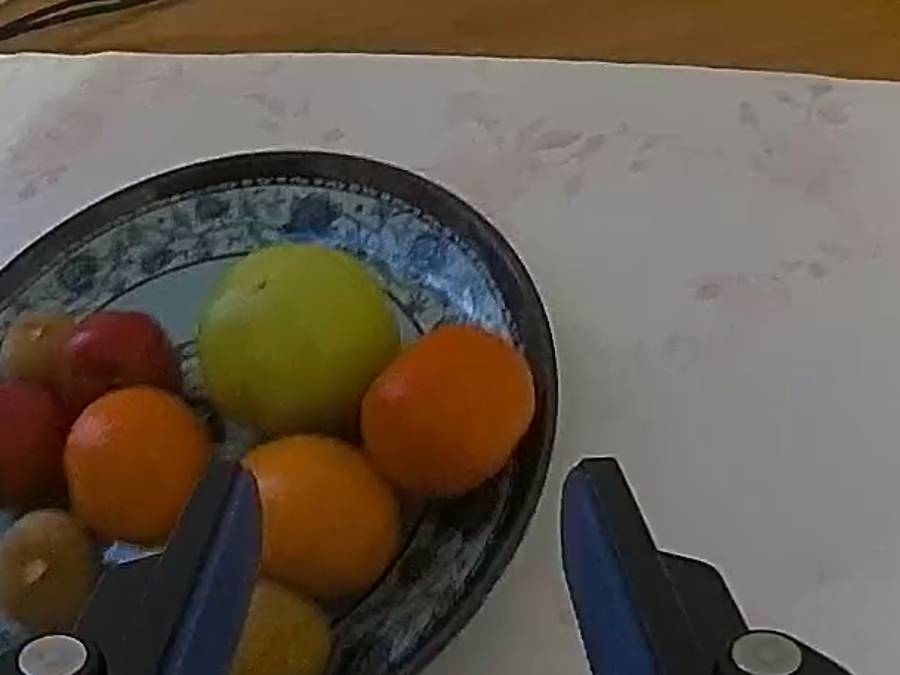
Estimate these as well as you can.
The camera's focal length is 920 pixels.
Question: For this image, determine the depth of the orange located at <452, 407>.
(A) 32.0 centimetres
(B) 17.0 centimetres
Answer: B

Question: What's the minimum gripper opening that fits around the orange located at <452, 407>?
(A) 6.5 centimetres
(B) 12.1 centimetres
(C) 3.5 centimetres
Answer: C

Question: What's the depth of the green apple located at <295, 333> in this frame?
(A) 5.6 centimetres
(B) 18.5 centimetres
(C) 33.8 centimetres
(D) 10.2 centimetres
Answer: B

